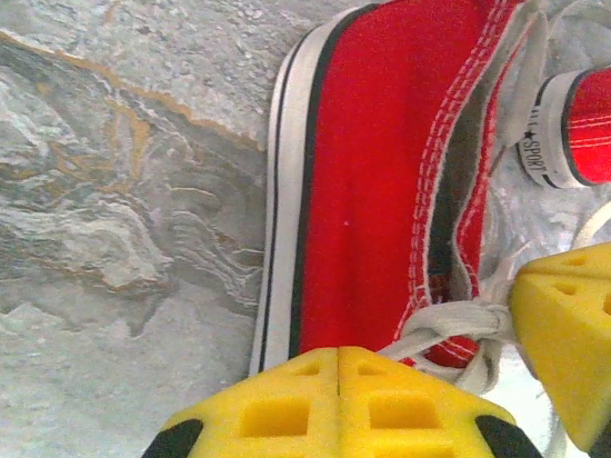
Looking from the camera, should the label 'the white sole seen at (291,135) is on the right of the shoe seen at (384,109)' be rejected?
yes

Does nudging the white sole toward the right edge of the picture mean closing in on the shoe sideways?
yes

